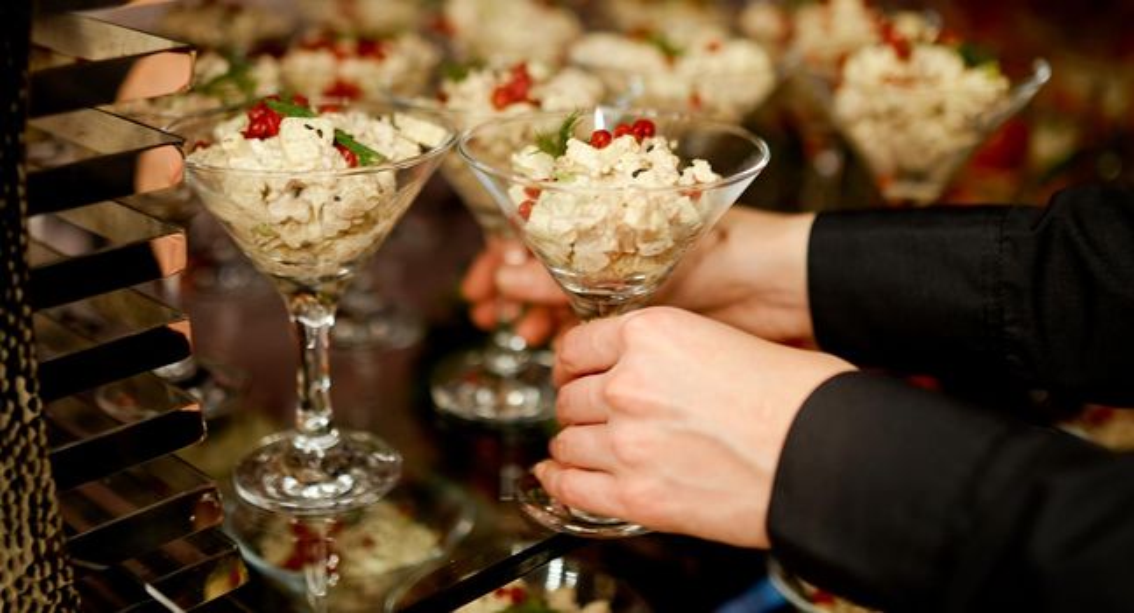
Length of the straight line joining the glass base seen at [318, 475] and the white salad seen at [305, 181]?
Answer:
~14.1 cm
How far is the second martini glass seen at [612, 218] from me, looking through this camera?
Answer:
~70.2 cm
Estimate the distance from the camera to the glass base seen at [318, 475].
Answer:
~77.5 cm
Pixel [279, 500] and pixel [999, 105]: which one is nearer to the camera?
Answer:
pixel [279, 500]
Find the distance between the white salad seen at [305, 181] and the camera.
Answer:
~69.8 cm
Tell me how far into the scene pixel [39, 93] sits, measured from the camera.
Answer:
~60.9 cm
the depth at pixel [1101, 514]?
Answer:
~61.8 cm
